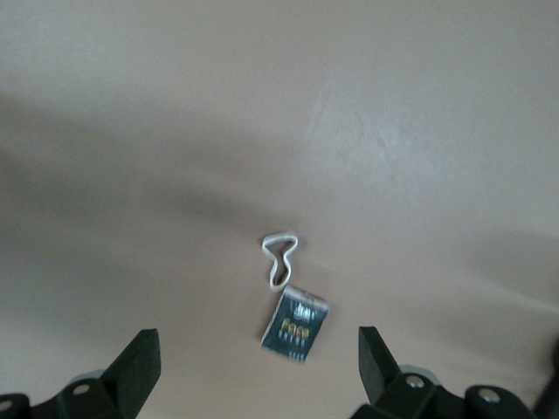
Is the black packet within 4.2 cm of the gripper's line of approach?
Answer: no
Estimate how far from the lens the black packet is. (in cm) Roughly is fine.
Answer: 38
